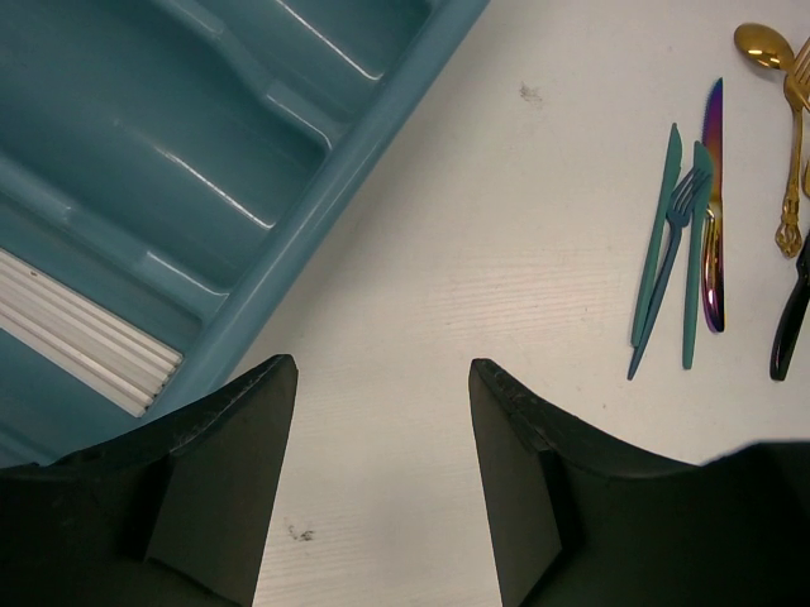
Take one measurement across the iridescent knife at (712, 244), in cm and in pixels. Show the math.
Physical size ≈ 19.9 cm
Opposite edges: (711, 94), (713, 330)
Size in pixels = √((713 − 711)² + (330 − 94)²) = 236 px
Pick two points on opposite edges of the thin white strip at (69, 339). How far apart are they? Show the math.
Physical size ≈ 4.0 cm
Opposite edges: (55, 363), (91, 303)
Size in pixels = √((91 − 55)² + (363 − 303)²) = 70 px
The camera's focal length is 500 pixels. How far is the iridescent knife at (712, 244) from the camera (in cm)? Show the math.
Distance = focal length × physical size / size in pixels = 500 × 19.9 / 236 = 42.2 cm
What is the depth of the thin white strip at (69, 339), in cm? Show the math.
Distance = focal length × physical size / size in pixels = 500 × 4.0 / 70 = 28.6 cm
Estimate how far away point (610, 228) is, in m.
0.38
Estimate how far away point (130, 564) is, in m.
0.07
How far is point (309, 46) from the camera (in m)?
0.32
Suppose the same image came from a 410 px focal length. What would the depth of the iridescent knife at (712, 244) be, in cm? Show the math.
Distance = focal length × physical size / size in pixels = 410 × 19.9 / 236 = 34.6 cm
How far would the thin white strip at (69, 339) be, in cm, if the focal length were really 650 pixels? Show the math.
Distance = focal length × physical size / size in pixels = 650 × 4.0 / 70 = 37.1 cm
